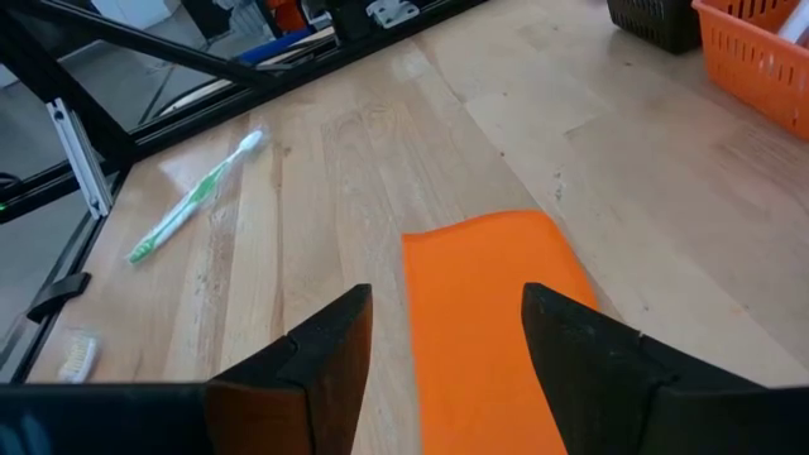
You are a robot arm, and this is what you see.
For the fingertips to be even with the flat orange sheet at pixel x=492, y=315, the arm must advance 9.6 centimeters.
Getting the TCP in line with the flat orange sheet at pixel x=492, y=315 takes 3.6 centimeters to the right and 6.6 centimeters down.
